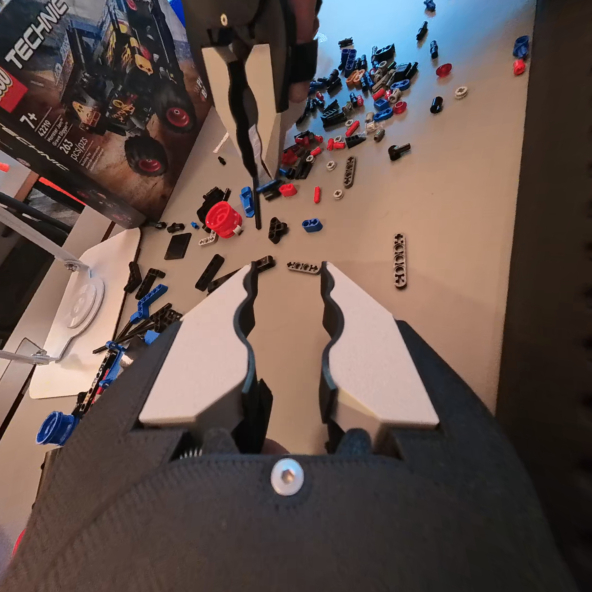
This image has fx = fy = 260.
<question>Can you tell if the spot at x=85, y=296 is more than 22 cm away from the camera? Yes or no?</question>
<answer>Yes</answer>
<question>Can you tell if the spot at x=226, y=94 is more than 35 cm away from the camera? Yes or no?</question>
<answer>No</answer>
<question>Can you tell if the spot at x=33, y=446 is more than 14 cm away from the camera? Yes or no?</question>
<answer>Yes</answer>
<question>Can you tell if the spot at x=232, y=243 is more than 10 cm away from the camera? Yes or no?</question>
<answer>Yes</answer>
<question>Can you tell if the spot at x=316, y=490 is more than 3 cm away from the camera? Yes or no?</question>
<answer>Yes</answer>
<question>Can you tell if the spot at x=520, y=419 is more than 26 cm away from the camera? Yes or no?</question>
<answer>No</answer>
